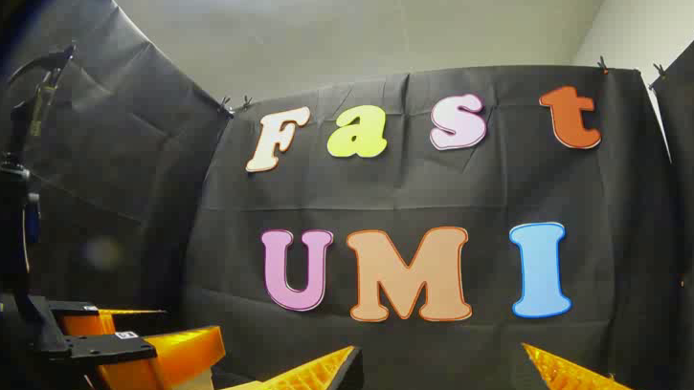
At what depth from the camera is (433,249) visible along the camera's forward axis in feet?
2.756

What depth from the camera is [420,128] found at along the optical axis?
1047 millimetres

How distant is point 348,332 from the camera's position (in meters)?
0.849

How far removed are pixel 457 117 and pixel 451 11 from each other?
4.781 ft

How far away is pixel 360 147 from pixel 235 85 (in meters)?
2.351

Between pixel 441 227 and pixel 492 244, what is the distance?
0.155 metres

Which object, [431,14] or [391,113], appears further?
[431,14]

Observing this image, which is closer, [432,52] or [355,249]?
[355,249]

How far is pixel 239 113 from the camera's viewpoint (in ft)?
5.012

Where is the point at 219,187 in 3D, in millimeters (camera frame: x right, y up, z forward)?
(-570, 52, 1324)

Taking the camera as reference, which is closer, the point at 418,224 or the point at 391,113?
the point at 418,224

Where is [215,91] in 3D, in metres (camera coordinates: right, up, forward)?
(-1.411, 1.227, 2.920)

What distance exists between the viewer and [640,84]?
754 millimetres

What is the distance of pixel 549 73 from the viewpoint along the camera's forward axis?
95.4 cm

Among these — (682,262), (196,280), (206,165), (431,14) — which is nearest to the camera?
(682,262)

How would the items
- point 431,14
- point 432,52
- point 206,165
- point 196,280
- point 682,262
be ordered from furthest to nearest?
point 432,52 > point 431,14 > point 206,165 > point 196,280 > point 682,262

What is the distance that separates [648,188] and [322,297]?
3.554 ft

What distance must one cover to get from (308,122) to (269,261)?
0.636m

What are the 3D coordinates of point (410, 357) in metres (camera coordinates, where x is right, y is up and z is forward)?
(0.152, -0.502, 0.744)

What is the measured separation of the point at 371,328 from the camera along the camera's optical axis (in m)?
0.825

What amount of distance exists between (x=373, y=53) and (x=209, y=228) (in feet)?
6.462

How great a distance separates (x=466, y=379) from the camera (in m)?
0.656

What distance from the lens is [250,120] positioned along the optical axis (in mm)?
1453
